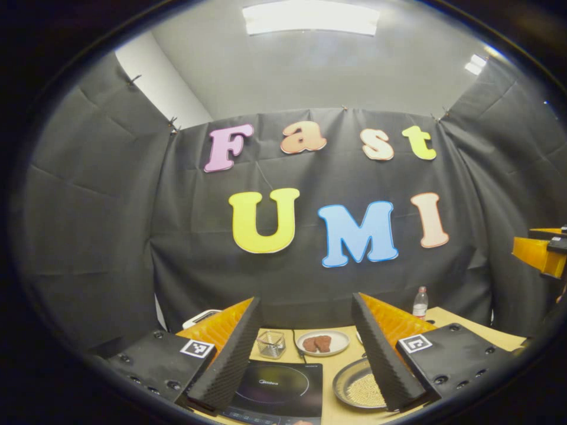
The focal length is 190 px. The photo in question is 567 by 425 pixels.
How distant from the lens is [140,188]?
0.84 m

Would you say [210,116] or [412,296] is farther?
[210,116]

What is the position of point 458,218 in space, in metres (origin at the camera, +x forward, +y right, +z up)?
(0.720, 0.969, -0.036)

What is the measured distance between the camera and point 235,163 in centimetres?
102.5

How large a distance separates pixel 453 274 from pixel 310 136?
1.23m

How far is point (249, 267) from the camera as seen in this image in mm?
861

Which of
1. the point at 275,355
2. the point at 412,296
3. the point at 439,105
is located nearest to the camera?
the point at 275,355

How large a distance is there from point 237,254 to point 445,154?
56.51 inches

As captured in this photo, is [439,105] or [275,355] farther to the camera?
[439,105]

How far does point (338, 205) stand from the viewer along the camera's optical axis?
0.88 metres

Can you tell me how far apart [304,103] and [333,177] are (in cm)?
185.6

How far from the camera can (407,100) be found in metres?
1.63

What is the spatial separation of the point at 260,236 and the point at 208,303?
509mm

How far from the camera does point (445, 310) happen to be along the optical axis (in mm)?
556

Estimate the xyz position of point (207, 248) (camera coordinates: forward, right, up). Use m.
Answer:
(0.897, -0.391, -0.208)

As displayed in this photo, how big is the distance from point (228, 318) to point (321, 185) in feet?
2.88

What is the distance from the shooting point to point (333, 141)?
965 mm

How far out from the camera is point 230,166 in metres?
1.02

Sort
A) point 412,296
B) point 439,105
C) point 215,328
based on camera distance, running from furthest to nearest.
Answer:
point 439,105
point 412,296
point 215,328

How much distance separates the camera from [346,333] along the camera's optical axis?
654 mm

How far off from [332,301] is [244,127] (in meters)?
1.21

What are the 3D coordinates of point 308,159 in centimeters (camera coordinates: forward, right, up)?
(96.7, 12.7, 32.5)

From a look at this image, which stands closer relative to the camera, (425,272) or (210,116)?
(425,272)
